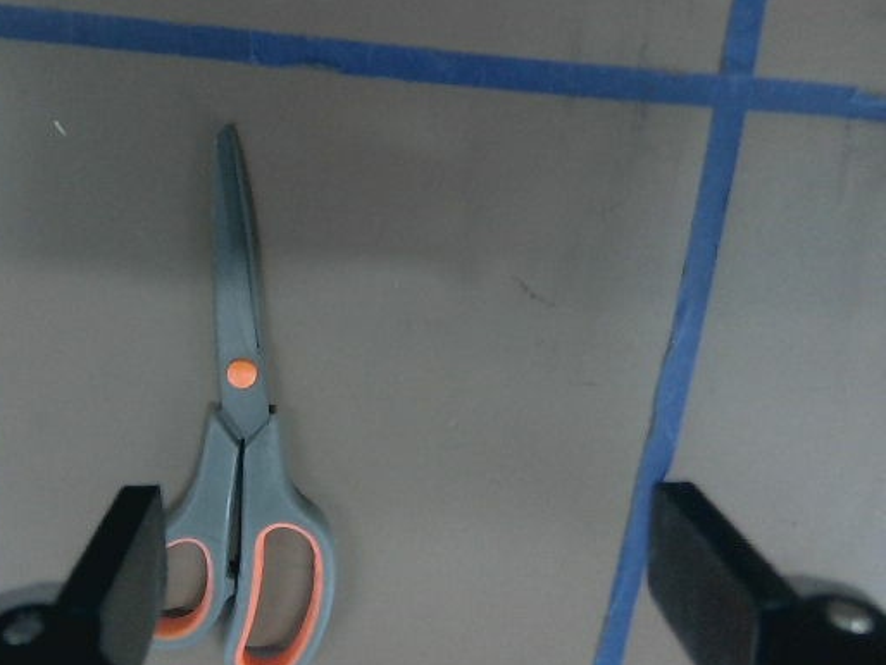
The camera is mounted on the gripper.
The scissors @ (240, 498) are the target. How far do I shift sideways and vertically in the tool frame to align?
left by 4.7 cm, down by 3.3 cm
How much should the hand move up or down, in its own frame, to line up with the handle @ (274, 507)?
down by 3.3 cm
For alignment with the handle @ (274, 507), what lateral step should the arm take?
left by 3.4 cm
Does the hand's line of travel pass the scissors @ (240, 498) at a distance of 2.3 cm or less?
no
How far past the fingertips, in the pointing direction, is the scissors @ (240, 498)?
approximately 11.6 cm
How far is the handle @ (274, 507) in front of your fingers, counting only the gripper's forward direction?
approximately 11.0 cm
